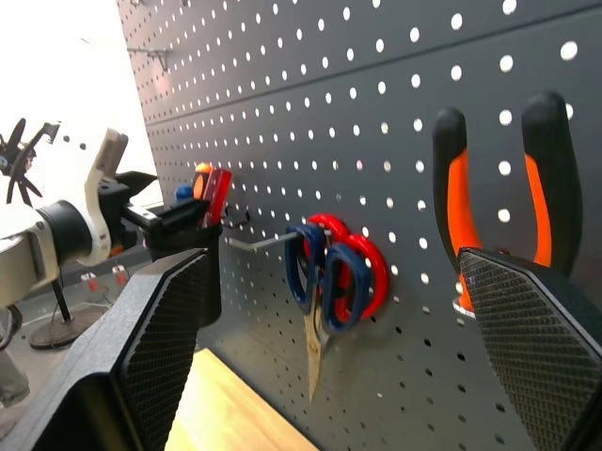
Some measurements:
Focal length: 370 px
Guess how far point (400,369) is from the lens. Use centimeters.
26.4 cm

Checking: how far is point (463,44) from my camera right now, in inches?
6.8 in

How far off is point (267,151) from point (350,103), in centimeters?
11.0 cm

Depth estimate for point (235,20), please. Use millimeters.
315 mm

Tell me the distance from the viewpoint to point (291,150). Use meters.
0.298 m

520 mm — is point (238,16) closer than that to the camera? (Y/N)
Y

